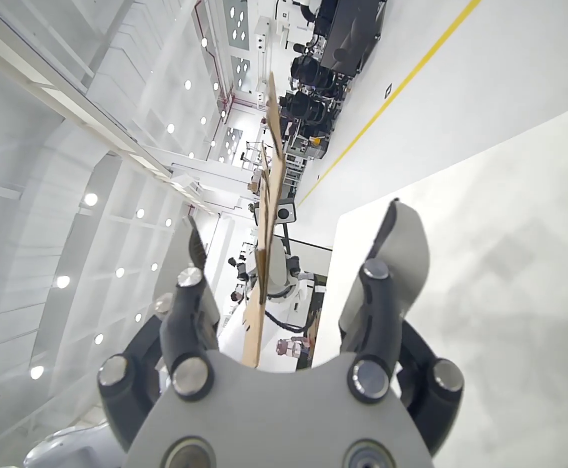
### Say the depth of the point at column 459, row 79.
The camera is 1257 millimeters from the point at column 459, row 79.

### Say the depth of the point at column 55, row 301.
The camera is 4091 millimeters from the point at column 55, row 301.

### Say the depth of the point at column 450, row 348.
The camera is 281 millimeters from the point at column 450, row 348.

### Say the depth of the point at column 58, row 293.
The camera is 4155 millimeters from the point at column 58, row 293.

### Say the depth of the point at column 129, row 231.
The camera is 5379 millimeters from the point at column 129, row 231.

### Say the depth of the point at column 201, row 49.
The camera is 5656 millimeters from the point at column 201, row 49.

